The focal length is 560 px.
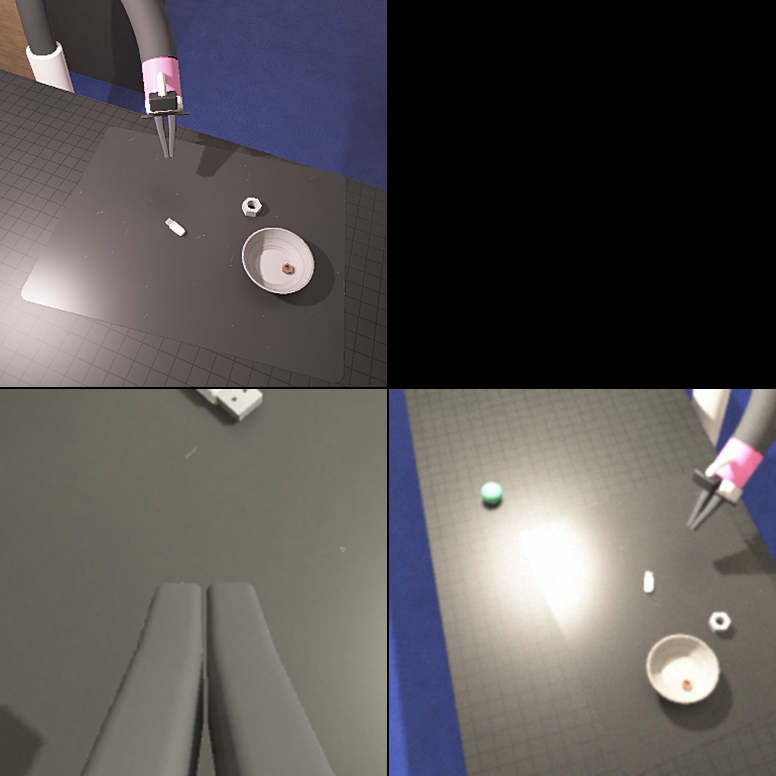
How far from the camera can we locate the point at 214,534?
19.1 cm

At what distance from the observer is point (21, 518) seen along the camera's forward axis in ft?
0.65

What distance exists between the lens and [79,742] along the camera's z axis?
0.17 meters

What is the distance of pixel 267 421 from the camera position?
20.2 centimetres
